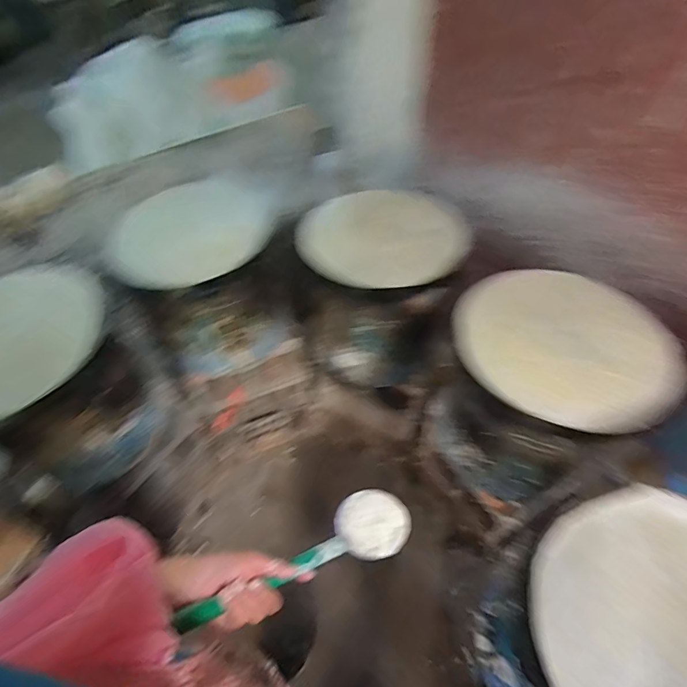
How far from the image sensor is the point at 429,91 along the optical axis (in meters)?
1.22

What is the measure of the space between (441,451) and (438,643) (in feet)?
1.88

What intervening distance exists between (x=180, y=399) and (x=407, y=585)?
91.8cm

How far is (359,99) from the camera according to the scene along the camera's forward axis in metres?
1.38

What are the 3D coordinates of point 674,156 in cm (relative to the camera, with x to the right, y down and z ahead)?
(76.2, -43.1, 97.2)

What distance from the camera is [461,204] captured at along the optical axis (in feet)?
4.42

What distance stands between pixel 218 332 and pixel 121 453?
389 millimetres

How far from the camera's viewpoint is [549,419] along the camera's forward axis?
745mm

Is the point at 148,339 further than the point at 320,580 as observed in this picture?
Yes

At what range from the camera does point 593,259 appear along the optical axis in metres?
1.22

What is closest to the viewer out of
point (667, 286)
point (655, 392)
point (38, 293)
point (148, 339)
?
point (655, 392)

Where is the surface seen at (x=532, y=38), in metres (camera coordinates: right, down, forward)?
(0.454, -0.732, 1.014)

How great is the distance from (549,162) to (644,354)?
0.62m

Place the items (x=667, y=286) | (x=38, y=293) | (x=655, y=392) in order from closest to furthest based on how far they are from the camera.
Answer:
(x=655, y=392), (x=38, y=293), (x=667, y=286)

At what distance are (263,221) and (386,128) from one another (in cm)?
53.5

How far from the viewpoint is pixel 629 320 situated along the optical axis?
826 millimetres

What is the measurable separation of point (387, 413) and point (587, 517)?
89.0cm

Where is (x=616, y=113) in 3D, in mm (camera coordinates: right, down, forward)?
(631, -530, 974)

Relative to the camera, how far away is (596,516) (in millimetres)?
612

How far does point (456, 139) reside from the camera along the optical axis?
4.138 ft

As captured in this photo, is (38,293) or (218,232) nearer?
(38,293)

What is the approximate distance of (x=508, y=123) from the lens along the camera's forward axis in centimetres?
115.4

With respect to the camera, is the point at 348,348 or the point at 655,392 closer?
the point at 655,392
